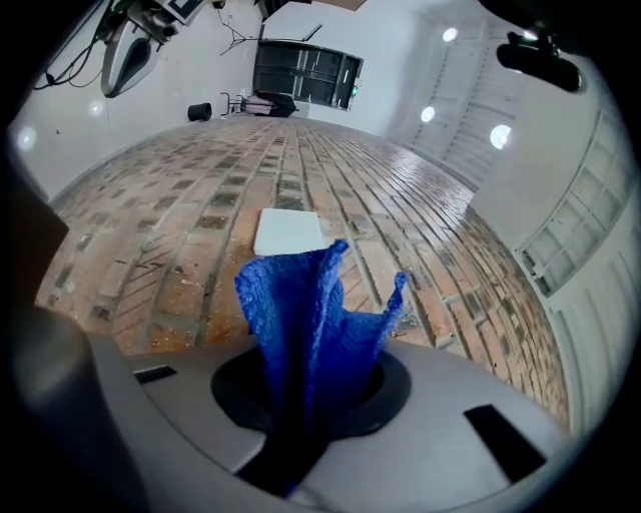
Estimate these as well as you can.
Operator: Quick one: depth of the surface at column 413, row 191? Report lengths in mm. A rough figure will do.
Robot: About 492 mm.
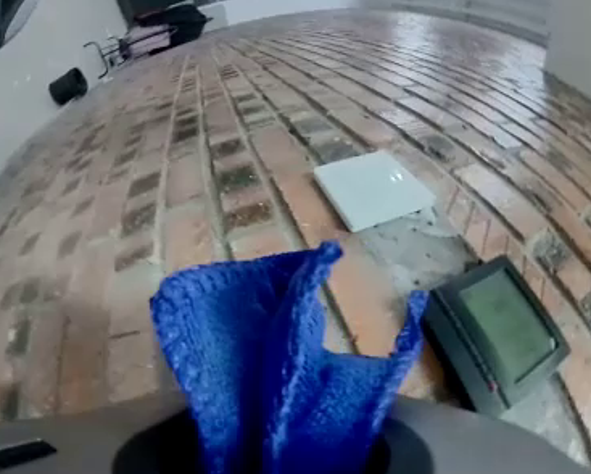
Operator: Quick one: depth of the surface at column 343, row 199? Report lengths in mm. A rough figure will do.
Robot: About 216 mm.
